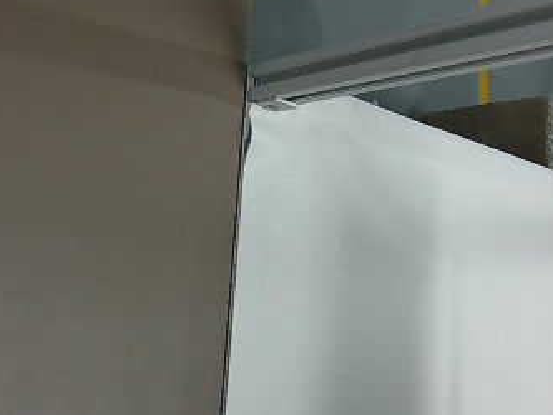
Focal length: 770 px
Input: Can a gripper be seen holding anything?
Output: No, no gripper is visible
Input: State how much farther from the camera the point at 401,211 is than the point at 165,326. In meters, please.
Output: 0.218 m
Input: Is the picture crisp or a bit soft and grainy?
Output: A bit soft and grainy
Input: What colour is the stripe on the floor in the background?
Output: Yellow
